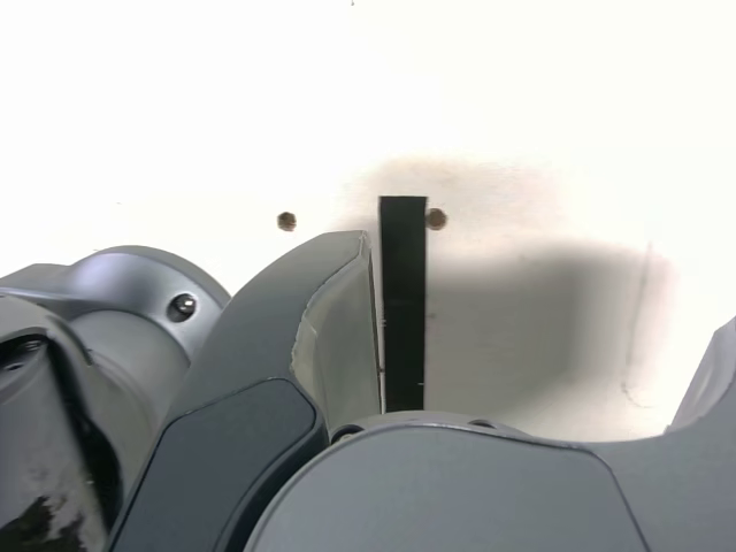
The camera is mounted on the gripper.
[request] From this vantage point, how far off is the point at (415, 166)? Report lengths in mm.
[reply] 182 millimeters
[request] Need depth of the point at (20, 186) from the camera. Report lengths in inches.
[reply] 8 inches
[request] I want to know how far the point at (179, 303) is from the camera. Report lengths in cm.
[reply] 20 centimeters
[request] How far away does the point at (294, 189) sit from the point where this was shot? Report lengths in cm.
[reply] 19 centimeters
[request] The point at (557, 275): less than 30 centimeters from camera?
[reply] yes
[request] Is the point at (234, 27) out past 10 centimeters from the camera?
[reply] yes
